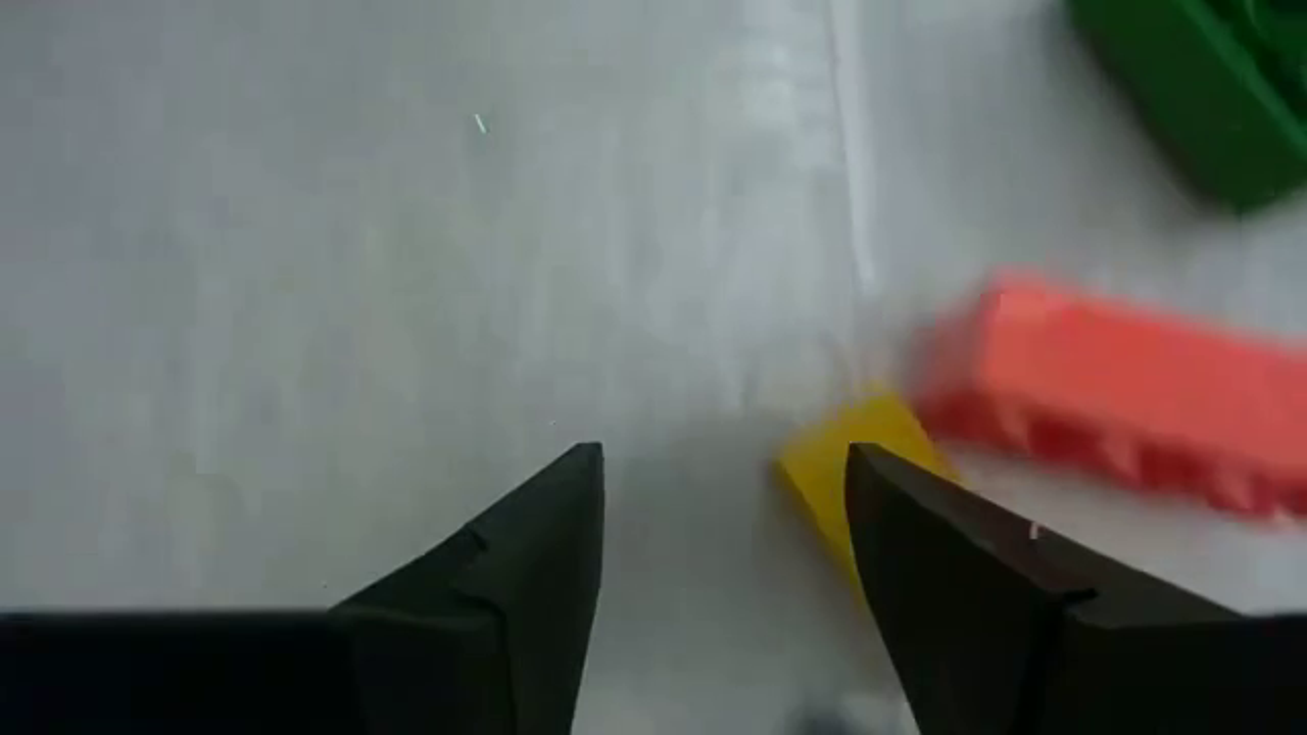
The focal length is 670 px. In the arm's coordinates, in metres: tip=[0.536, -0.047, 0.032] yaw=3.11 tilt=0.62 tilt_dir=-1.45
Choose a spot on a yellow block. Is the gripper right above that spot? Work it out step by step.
Yellow block: pixel (879, 421)
Spot straight below the gripper: (719, 488)
Gap right in the picture ≈ 0.030 m
Gap up in the picture ≈ 0.011 m
Picture right, in the arm's axes = (cos(yaw), sin(yaw)) = (cos(3.11), sin(3.11)) = (-1.000, 0.032)
Picture up, in the arm's axes = (-sin(yaw), cos(yaw)) = (-0.032, -1.000)
Move = gap right · picture right + gap up · picture up = 0.030 · (-1.000, 0.032) + 0.011 · (-0.032, -1.000) = (-0.030, -0.010) m
New position = tip + move = (0.536, -0.047) + (-0.030, -0.010) = (0.506, -0.057) m
Distance to move = √((-0.030)² + (-0.010)²) = 0.032 m
Lined up (within 0.02 m)? 0.032 ≥ 0.02, so no
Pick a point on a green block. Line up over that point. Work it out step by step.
Green block: pixel (1205, 58)
Spot straight below the gripper: (719, 488)
Gap right in the picture ≈ 0.089 m
Gap up in the picture ≈ 0.075 m
Picture right, in the arm's axes = (cos(yaw), sin(yaw)) = (cos(3.11), sin(3.11)) = (-1.000, 0.032)
Picture up, in the arm's axes = (-sin(yaw), cos(yaw)) = (-0.032, -1.000)
Move = gap right · picture right + gap up · picture up = 0.089 · (-1.000, 0.032) + 0.075 · (-0.032, -1.000) = (-0.091, -0.072) m
New position = tip + move = (0.536, -0.047) + (-0.091, -0.072) = (0.445, -0.119) m
Distance to move = √((-0.091)² + (-0.072)²) = 0.116 m
Lined up already (within 0.02 m)? 0.116 ≥ 0.02, so no
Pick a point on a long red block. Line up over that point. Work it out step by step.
Long red block: pixel (1099, 386)
Spot straight below the gripper: (719, 488)
Gap right in the picture ≈ 0.061 m
Gap up in the picture ≈ 0.014 m
Picture right, in the arm's axes = (cos(yaw), sin(yaw)) = (cos(3.11), sin(3.11)) = (-1.000, 0.032)
Picture up, in the arm's axes = (-sin(yaw), cos(yaw)) = (-0.032, -1.000)
Move = gap right · picture right + gap up · picture up = 0.061 · (-1.000, 0.032) + 0.014 · (-0.032, -1.000) = (-0.061, -0.012) m
New position = tip + move = (0.536, -0.047) + (-0.061, -0.012) = (0.475, -0.059) m
Distance to move = √((-0.061)² + (-0.012)²) = 0.062 m
Lined up already (within 0.02 m)? 0.062 ≥ 0.02, so no
